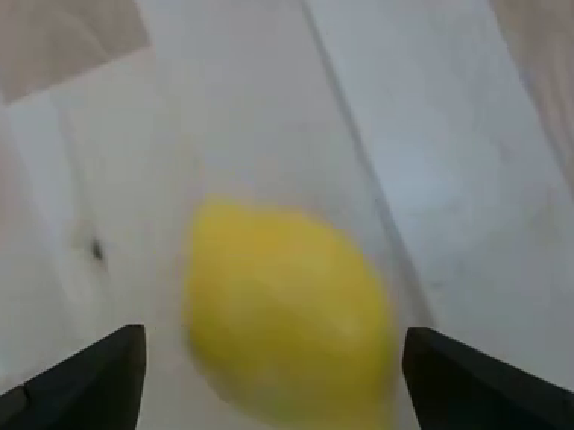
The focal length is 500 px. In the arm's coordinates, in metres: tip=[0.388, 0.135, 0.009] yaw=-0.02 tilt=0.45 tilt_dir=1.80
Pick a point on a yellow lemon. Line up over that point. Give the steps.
Yellow lemon: at (290, 324)
Going straight down, the gripper lands at: (277, 344)
Gap right in the picture: about 0.003 m
Gap up in the picture: about 0.004 m
Picture right, in the arm's axes = (cos(yaw), sin(yaw)) = (cos(-0.02), sin(-0.02)) = (1.000, -0.020)
Picture up, in the arm's axes = (-sin(yaw), cos(yaw)) = (0.020, 1.000)
Move = gap right * picture right + gap up * picture up = 0.003 * (1.000, -0.020) + 0.004 * (0.020, 1.000) = (0.003, 0.004) m
Goal = tip + move = (0.388, 0.135) + (0.003, 0.004) = (0.391, 0.139) m
Length of the move = sqrt(0.003^2 + 0.004^2) = 0.005 m
Already lined up (within 0.02 m)? 0.005 < 0.02, so yes
